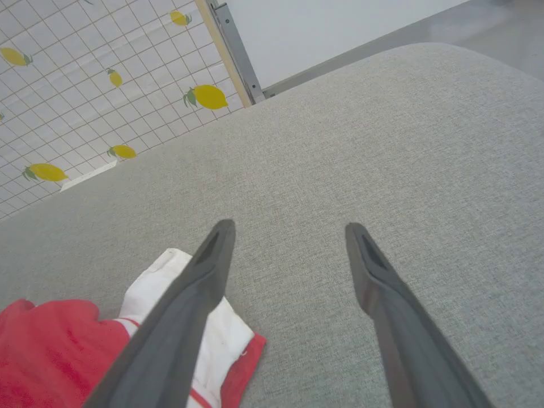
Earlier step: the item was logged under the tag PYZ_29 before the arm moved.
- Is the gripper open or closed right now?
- The gripper is open.
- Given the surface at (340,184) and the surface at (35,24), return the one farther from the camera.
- the surface at (35,24)
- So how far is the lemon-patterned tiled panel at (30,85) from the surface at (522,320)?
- Estimated: 105.0 centimetres.
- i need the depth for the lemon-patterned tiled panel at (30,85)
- 73.8 centimetres, roughly.
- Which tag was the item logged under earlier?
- It was logged under the tag PYZ_29.
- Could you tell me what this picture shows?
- A gripper with two dark fingers is held over a grey, fabric-like surface with a red and white cloth item at the lower left and a white grid panel with yellow lemons behind.
